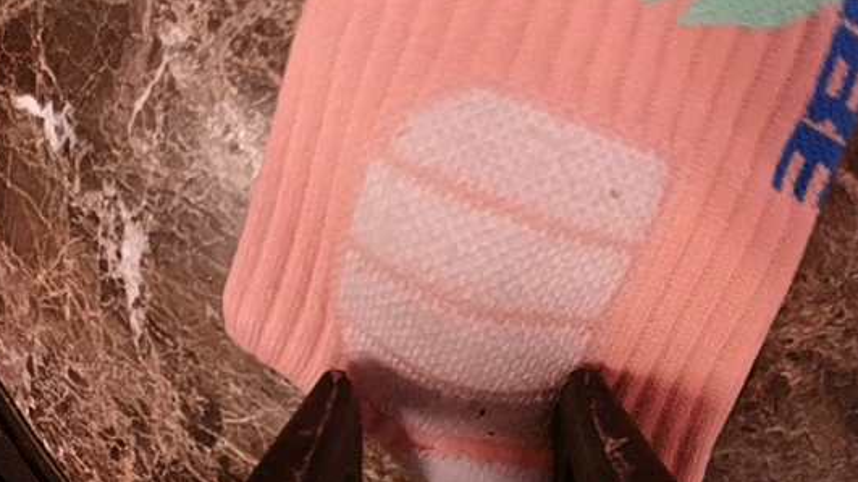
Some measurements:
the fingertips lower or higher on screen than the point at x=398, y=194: lower
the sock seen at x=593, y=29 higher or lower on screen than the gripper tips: higher
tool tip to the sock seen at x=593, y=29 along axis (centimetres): 4
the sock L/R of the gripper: right
